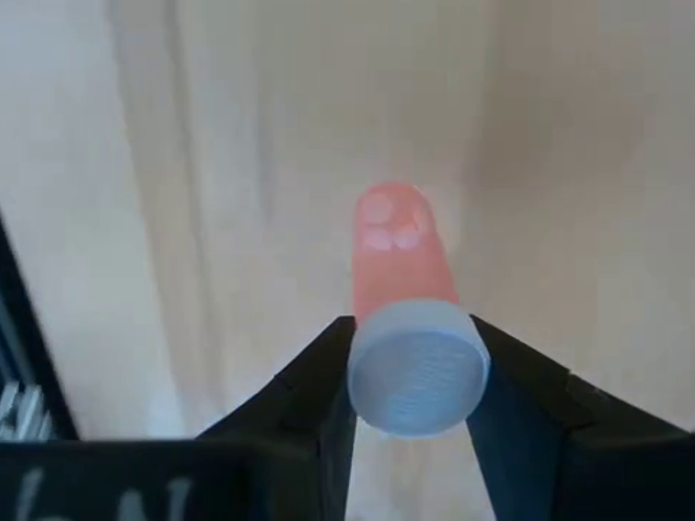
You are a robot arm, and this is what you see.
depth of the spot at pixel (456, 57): 12.7 centimetres.
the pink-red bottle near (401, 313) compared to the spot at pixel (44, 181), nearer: The pink-red bottle near (401, 313).
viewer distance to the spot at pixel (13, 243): 20.1 centimetres.
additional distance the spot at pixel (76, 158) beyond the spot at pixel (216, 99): 2.4 centimetres.
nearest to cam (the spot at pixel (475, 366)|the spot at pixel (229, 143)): The spot at pixel (475, 366).
